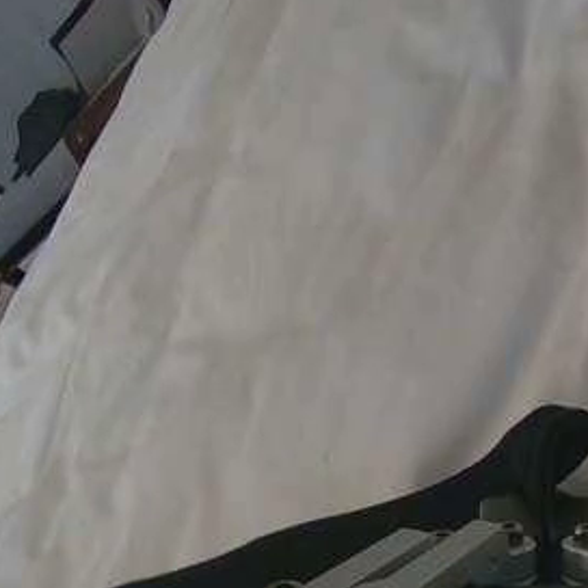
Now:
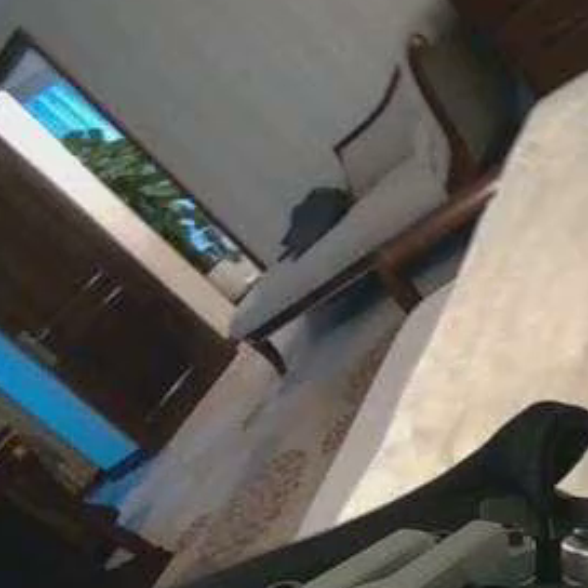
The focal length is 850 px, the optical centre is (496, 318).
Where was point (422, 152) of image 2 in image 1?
[144, 29]
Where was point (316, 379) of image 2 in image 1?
hidden
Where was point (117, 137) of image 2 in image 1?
out of view
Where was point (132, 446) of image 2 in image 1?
out of view
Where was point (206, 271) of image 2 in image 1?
out of view
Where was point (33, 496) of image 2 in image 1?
out of view
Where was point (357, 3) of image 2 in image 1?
out of view
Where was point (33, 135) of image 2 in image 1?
out of view
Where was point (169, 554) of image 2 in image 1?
out of view
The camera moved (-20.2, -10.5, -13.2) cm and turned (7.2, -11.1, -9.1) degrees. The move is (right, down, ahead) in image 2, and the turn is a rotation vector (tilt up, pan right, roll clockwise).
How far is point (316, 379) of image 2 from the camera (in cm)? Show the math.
In image 1: hidden, so can't triangulate
Depth ≈ 379.4 cm
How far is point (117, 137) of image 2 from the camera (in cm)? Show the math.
In image 1: out of view, so can't triangulate
Depth ≈ 522.3 cm
